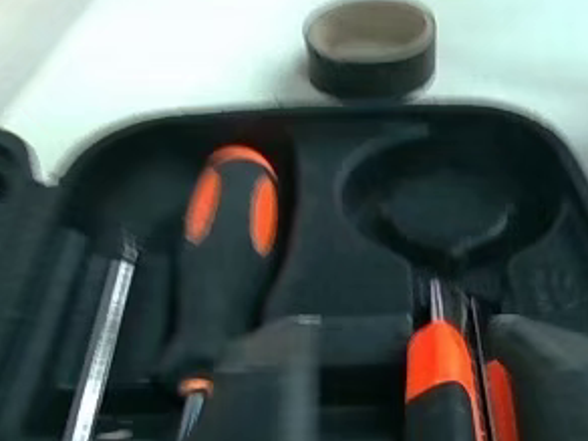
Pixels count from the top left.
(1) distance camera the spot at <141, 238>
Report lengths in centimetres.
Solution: Roughly 21.6cm from the viewpoint.
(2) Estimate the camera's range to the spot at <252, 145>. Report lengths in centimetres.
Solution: 23.3cm from the camera.
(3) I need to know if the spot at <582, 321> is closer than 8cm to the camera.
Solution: No
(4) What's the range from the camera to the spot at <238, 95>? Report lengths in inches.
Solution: I'd say 11.6in.
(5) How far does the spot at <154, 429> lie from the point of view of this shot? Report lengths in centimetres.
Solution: 17.1cm, roughly.
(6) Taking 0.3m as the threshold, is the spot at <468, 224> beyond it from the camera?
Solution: No
